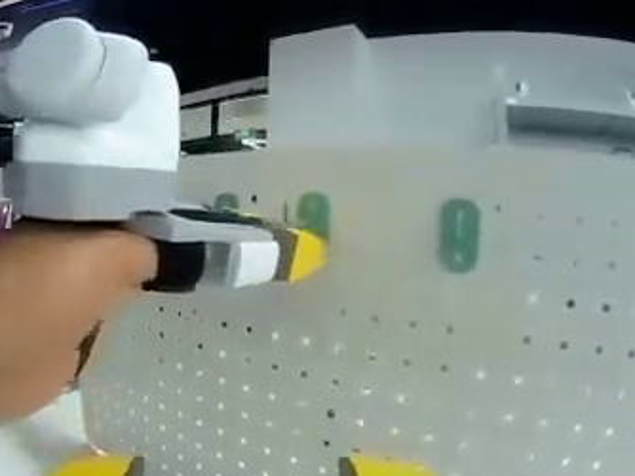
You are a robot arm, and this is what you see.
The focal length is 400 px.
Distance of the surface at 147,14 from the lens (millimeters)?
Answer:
Around 2626 mm.
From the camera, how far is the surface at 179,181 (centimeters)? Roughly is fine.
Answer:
About 34 cm.
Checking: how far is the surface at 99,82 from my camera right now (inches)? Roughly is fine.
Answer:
4 in from the camera.
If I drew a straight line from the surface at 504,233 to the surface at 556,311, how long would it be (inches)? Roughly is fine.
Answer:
They're about 2 in apart.
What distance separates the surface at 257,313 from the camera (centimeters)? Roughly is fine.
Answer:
31 cm.
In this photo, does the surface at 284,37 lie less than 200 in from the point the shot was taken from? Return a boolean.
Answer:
True
